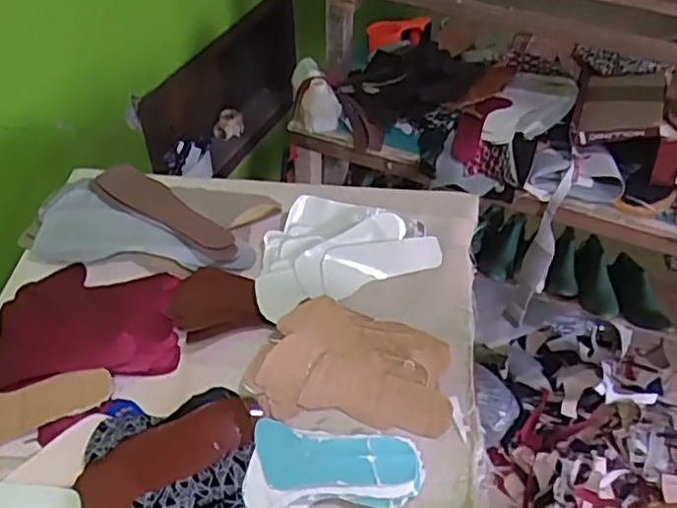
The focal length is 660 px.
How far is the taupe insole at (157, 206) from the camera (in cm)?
93.2
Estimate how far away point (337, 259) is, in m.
0.86
